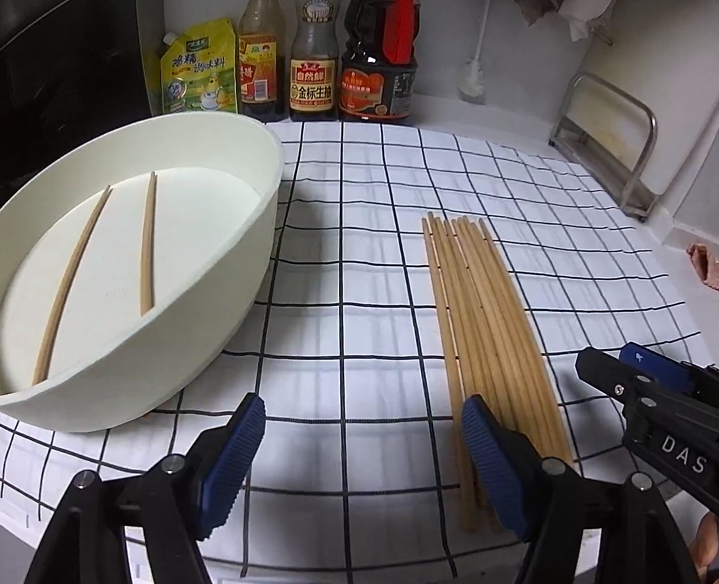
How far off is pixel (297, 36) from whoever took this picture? Around 33.5 cm.
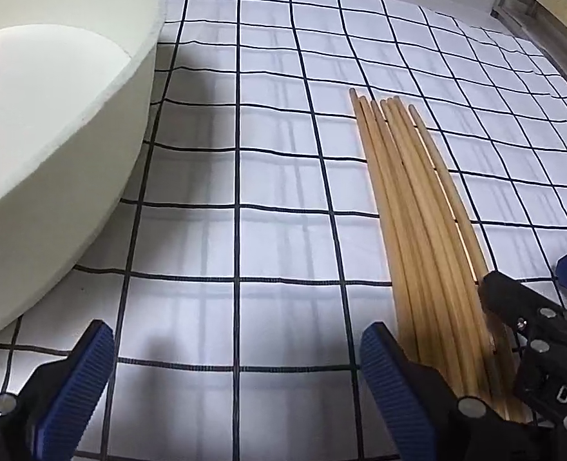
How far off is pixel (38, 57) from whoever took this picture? Around 20.1 cm.
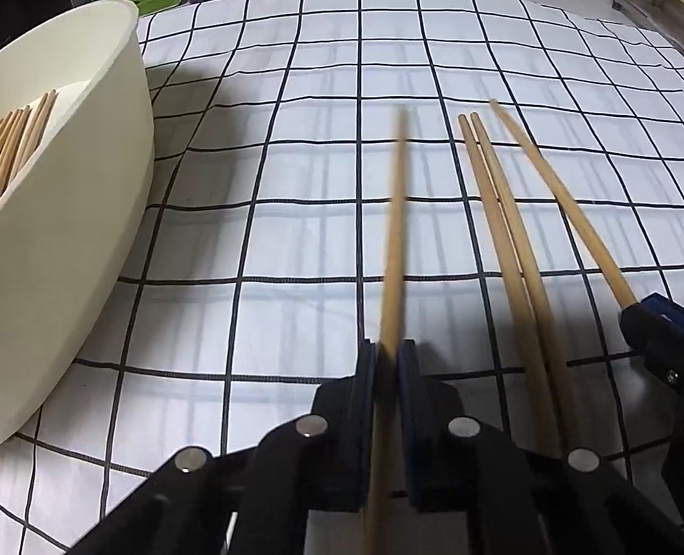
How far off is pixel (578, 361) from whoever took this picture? Around 12.1 cm.
